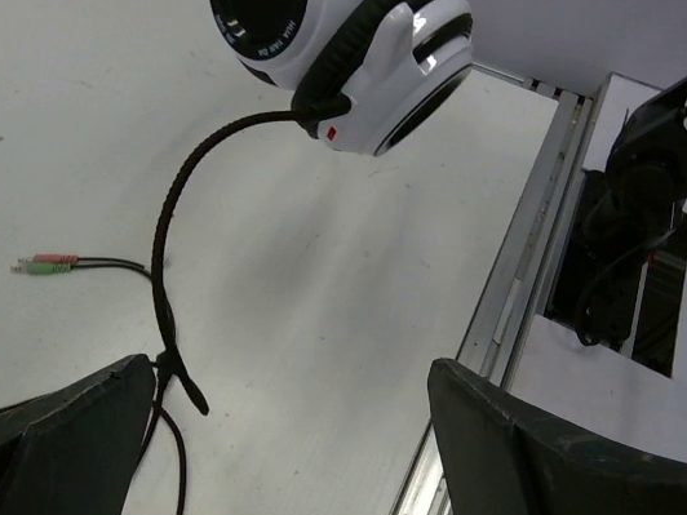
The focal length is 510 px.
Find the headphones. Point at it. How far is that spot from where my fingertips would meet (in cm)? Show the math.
Where the fingertips would meet: pixel (288, 369), depth ≈ 14.9 cm
Headphones: pixel (395, 54), depth ≈ 22.6 cm
Forward = object depth - fingertip depth = 22.6 - 14.9 = 7.7 cm
Right of the fingertips ≈ 4.5 cm
Down from the fingertips ≈ -13.2 cm
Straight-line distance = √(forward² + right² + down²) = √(7.7² + 4.5² + (-13.2)²) = 15.9 cm
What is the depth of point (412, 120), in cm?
25.6
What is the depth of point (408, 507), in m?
0.352
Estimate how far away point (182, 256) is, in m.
0.442
